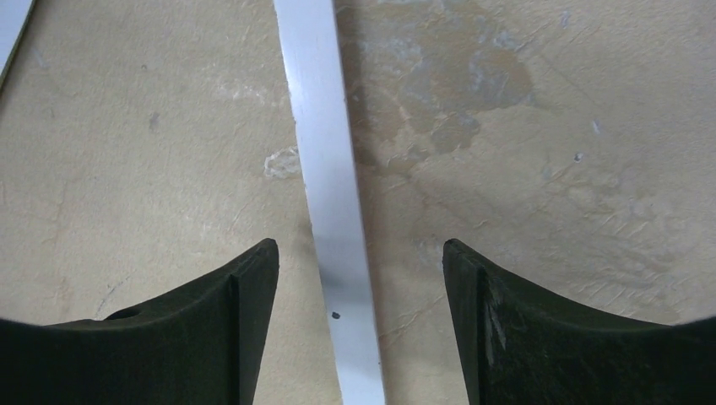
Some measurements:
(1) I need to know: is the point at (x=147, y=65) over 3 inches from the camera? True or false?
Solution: true
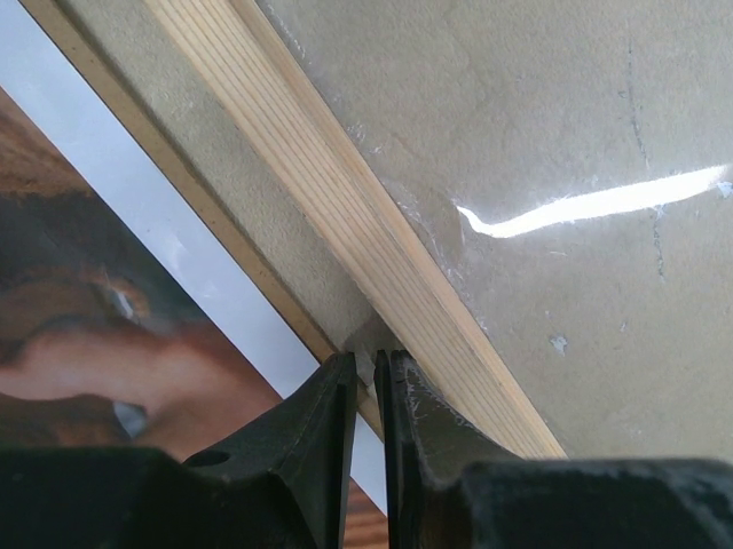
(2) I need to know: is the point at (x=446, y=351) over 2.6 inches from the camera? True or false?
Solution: true
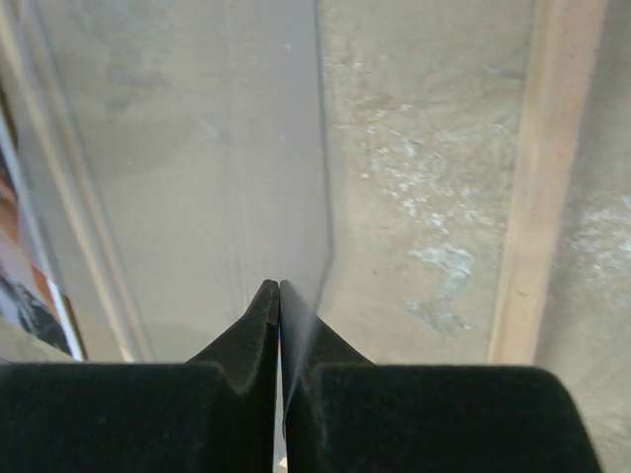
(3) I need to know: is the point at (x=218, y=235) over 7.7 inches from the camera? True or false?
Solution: true
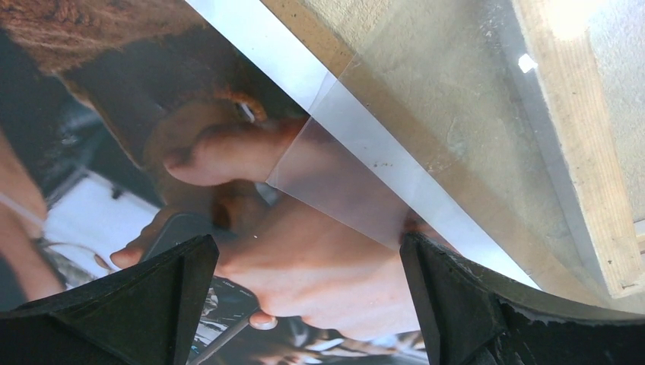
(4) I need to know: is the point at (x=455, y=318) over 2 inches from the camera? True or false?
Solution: true
